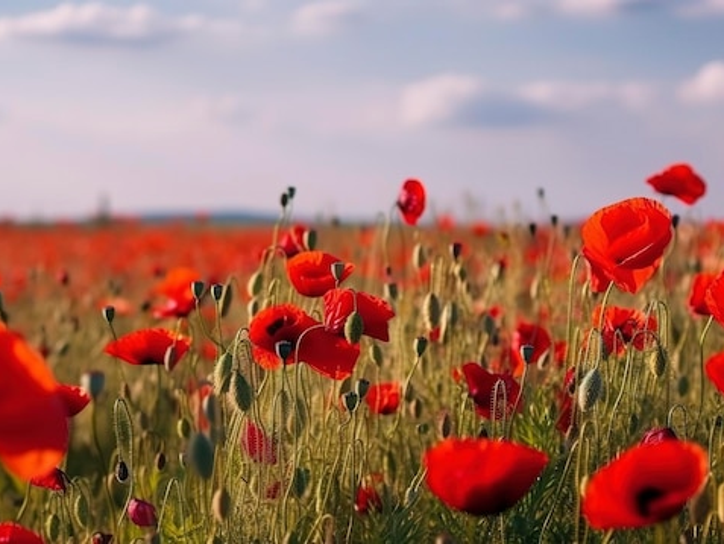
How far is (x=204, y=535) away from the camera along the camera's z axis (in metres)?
2.04

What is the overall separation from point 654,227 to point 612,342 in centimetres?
66

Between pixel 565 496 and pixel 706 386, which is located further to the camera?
pixel 706 386

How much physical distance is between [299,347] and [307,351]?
18 millimetres

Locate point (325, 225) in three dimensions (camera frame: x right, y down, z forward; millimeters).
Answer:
(-117, -148, 3880)

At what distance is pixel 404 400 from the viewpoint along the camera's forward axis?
242 cm

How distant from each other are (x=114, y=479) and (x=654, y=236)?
52.5 inches

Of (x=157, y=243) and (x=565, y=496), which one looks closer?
(x=565, y=496)

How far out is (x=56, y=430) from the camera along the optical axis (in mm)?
1371

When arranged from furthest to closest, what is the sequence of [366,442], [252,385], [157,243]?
1. [157,243]
2. [366,442]
3. [252,385]

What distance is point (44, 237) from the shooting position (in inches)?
605

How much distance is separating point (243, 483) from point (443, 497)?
1.81ft

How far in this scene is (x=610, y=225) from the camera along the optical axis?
2.00 meters

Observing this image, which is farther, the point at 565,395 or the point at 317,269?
the point at 565,395

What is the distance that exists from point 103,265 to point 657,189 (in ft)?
23.7

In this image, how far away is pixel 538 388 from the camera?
266 cm

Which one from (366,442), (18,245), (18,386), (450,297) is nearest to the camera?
(18,386)

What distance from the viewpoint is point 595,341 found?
213 centimetres

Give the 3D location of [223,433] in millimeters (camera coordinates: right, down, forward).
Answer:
(-243, 284, 2126)

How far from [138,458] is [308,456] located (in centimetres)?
62

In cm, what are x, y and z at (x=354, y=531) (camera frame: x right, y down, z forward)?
(-1, 48, 226)

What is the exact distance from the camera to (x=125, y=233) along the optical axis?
1728 centimetres

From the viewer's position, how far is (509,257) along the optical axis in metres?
4.47
